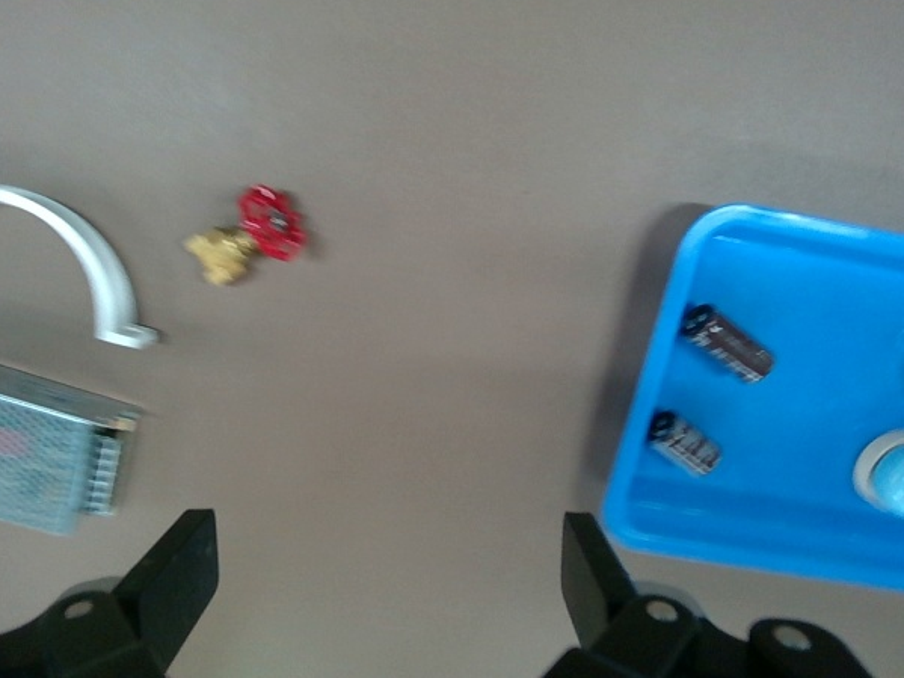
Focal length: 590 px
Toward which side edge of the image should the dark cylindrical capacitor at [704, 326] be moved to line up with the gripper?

left

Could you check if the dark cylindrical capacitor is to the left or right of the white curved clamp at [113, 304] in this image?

right

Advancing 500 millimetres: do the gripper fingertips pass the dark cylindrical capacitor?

Yes.

